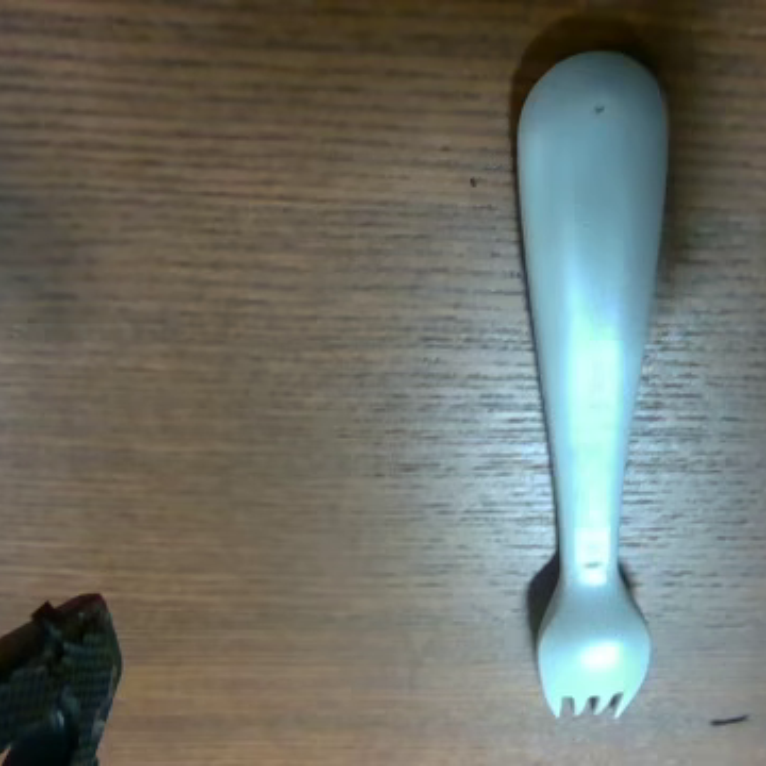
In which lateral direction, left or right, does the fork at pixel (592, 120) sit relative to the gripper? Right
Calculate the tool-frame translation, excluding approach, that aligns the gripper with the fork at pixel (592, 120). Right 2.0 centimeters and up 6.4 centimeters
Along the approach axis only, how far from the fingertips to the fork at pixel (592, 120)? Approx. 3.0 centimeters
